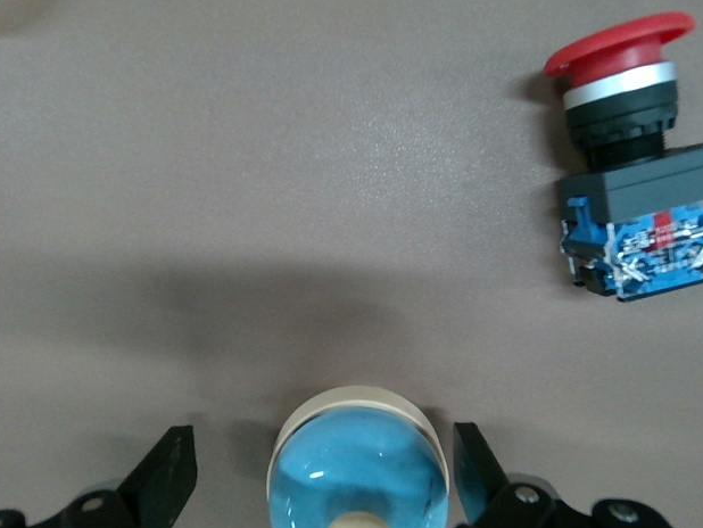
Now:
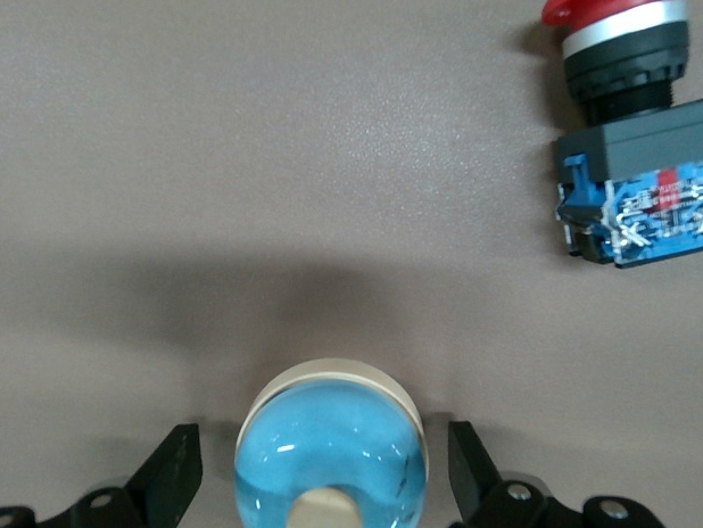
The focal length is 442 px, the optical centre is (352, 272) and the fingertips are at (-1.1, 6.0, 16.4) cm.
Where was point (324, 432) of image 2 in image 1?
[352, 457]
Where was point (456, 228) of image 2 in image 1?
[468, 262]
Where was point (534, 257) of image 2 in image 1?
[541, 287]
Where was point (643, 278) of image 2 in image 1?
[643, 305]
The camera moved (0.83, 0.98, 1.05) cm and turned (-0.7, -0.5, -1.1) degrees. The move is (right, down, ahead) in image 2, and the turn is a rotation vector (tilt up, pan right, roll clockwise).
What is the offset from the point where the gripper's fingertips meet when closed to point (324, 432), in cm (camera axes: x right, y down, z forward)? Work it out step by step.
In image 1: (352, 457)
Lens distortion: small
Corrected for the turn = (352, 457) rotated by (0.7, 0.5, 1.1) degrees = (352, 451)
Shift in x = 352 - 324 = 28 px
Pixels from centre = 352 - 352 = 0 px
Depth = (focal length · move right - pixels from centre · move ahead) / shift = (442 · 0.83 - 0 · 1.05) / 28 = (366.86 - 0) / 28 = 366.86 / 28 = 13.1 cm
Right of the camera = (x - centre x) · depth / focal length = (324 - 352) · 13.1 / 442 = -0.8 cm
Down from the camera = (y - centre y) · depth / focal length = (432 - 272) · 13.1 / 442 = 4.7 cm
Offset = (right, down, depth) - fingertips = (-0.8, 4.7, 13.1) - (-1.1, 6.0, 16.4) = (0.3, -1.3, -3.3) cm
Would closing now pinch that exact spot? maybe
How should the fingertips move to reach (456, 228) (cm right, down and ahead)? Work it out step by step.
In image 1: (468, 262)
Lens distortion: small
Corrected for the turn = (468, 262) rotated by (0.7, 0.5, 1.1) degrees = (472, 259)
Shift in y = 259 - 228 = 31 px
Pixels from centre = 259 - 272 = -13 px
Depth = (focal length · move down - pixels from centre · move ahead) / shift = (442 · 0.98 - (-13) · 1.05) / 31 = (433.16 - (-13.65)) / 31 = 446.81 / 31 = 14.4 cm
Right of the camera = (x - centre x) · depth / focal length = (456 - 352) · 14.4 / 442 = 3.4 cm
Down from the camera = (y - centre y) · depth / focal length = (228 - 272) · 14.4 / 442 = -1.4 cm
Offset = (right, down, depth) - fingertips = (3.4, -1.4, 14.4) - (-1.1, 6.0, 16.4) = (4.5, -7.4, -2.0) cm
Would closing now pinch that exact spot? no
